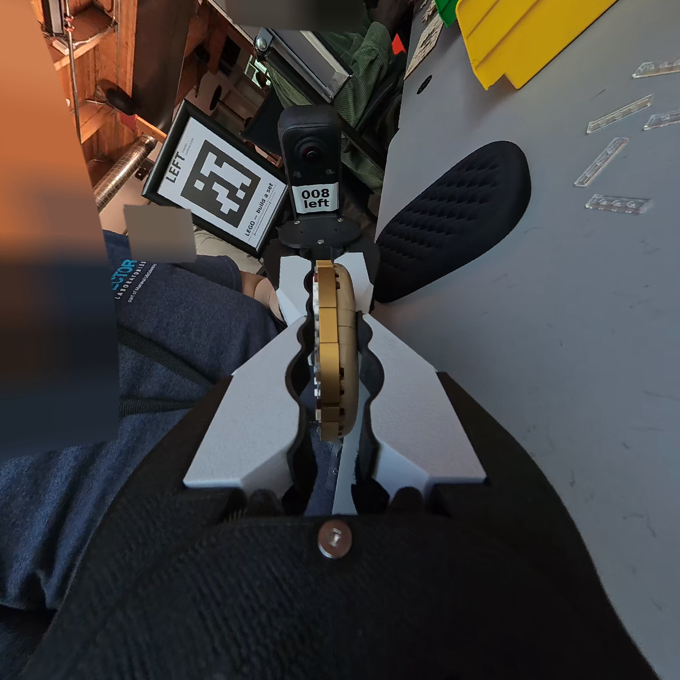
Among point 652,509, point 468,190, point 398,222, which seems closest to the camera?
point 652,509

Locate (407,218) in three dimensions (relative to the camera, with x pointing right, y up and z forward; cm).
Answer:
(7.9, 14.1, 33.3)

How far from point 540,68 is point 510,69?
0.089ft

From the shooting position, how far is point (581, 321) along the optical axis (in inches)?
6.35

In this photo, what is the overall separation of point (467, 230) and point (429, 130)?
29.4cm

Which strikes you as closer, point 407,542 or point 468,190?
point 407,542

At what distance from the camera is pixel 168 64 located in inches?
168.66

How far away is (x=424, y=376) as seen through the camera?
0.093 meters

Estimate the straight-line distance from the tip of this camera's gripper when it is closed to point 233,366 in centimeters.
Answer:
19.1

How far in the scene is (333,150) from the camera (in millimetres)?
214

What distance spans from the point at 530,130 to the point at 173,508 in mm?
360

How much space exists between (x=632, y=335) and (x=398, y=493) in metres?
0.159

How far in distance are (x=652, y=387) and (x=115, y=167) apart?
683.1cm

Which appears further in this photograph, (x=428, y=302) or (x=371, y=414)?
(x=428, y=302)

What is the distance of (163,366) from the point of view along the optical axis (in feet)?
0.911

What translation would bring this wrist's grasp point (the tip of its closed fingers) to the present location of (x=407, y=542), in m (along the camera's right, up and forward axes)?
(0.013, -0.048, -0.104)

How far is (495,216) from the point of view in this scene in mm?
225

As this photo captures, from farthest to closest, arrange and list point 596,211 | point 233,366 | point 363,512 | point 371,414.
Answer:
point 233,366 → point 363,512 → point 596,211 → point 371,414

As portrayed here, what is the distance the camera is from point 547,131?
238 mm

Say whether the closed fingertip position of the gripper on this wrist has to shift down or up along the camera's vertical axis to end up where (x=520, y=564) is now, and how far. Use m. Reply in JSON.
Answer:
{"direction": "down", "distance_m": 0.050}

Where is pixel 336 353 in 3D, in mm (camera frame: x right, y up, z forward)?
(-1, -6, 122)

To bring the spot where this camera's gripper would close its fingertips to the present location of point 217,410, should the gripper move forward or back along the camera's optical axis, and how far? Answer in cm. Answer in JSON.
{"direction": "back", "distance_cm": 7.2}

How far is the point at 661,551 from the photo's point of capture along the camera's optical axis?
108 mm

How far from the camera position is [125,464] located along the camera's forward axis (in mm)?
239

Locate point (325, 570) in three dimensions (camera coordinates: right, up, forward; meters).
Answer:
(-0.002, -0.037, 0.046)

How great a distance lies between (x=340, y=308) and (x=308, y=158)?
0.154 meters

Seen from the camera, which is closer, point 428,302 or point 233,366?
point 428,302
